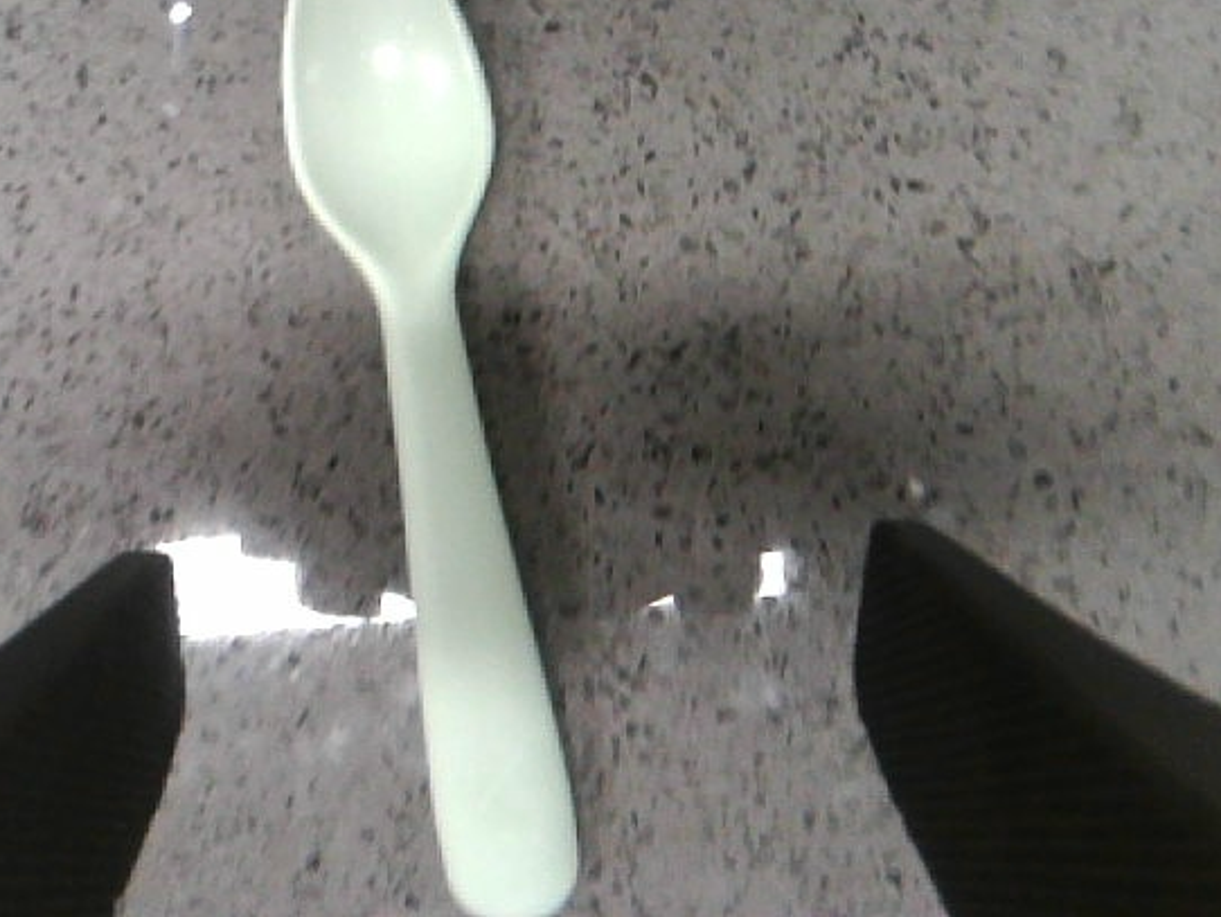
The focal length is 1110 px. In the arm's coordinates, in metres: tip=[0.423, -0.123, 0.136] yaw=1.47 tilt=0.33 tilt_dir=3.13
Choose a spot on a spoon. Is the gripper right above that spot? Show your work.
Spoon: pixel (384, 82)
Where the gripper would land: (520, 491)
Error right in the picture ≈ -0.023 m
Error up in the picture ≈ 0.065 m
Picture right, in the arm's axes = (cos(yaw), sin(yaw)) = (cos(1.47), sin(1.47)) = (0.101, 0.995)
Picture up, in the arm's axes = (-sin(yaw), cos(yaw)) = (-0.995, 0.101)
Move = error right × picture right + error up × picture up = -0.023 × (0.101, 0.995) + 0.065 × (-0.995, 0.101) = (-0.067, -0.016) m
New position = tip + move = (0.423, -0.123) + (-0.067, -0.016) = (0.356, -0.139) m
Length of the move = √((-0.067)² + (-0.016)²) = 0.069 m
Lined up (within 0.02 m)? 0.069 ≥ 0.02, so no
